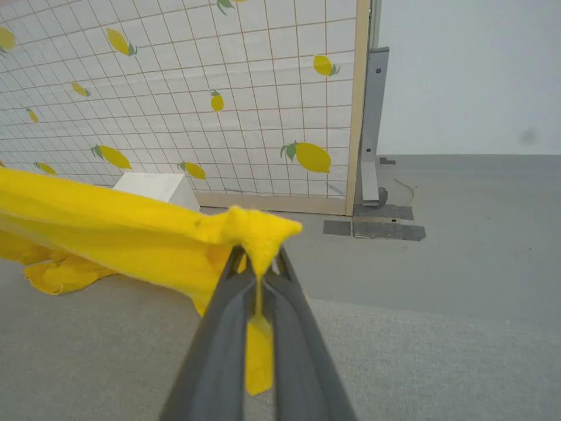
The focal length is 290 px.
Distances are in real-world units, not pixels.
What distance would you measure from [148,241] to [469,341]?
27.7 cm

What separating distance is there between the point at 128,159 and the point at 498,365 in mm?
903

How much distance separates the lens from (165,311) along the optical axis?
0.30 metres

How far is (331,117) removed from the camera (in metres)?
0.62

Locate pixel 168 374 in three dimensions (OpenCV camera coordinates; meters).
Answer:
(-0.100, 0.148, 0.248)

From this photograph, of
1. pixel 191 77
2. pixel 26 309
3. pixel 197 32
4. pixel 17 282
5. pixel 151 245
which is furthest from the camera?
pixel 191 77

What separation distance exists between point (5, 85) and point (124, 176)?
1.288 feet

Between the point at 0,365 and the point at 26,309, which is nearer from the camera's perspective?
the point at 0,365

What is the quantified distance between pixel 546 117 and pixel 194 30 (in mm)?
826

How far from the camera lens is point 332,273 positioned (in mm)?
707

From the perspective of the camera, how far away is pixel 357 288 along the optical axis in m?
0.67

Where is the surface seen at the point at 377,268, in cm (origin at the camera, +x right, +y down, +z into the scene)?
(22.6, 13.6, 70.0)

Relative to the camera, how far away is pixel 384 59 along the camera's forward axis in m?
0.66

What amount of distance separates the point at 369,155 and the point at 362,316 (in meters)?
0.59

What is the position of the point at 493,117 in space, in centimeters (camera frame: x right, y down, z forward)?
(51.9, -22.7, 74.4)

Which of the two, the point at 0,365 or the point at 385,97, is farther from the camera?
the point at 385,97

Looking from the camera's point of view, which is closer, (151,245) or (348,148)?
(151,245)

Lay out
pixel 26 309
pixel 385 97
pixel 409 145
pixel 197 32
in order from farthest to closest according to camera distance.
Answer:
pixel 409 145
pixel 385 97
pixel 197 32
pixel 26 309

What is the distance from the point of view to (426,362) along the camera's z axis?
24.7 centimetres

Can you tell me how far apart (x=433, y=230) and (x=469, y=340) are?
545 mm

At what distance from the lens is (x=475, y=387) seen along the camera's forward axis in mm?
230

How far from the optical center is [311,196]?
2.628ft

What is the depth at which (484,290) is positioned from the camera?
2.089 feet
